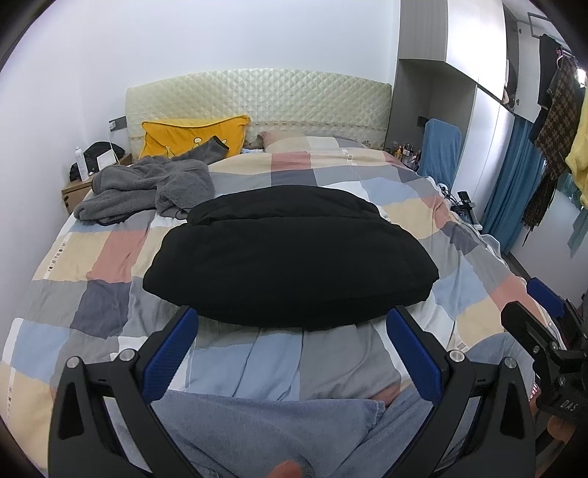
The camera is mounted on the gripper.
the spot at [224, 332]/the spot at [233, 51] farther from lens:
The spot at [233, 51].
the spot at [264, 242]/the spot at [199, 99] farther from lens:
The spot at [199, 99].
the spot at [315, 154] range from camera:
101.9 centimetres.
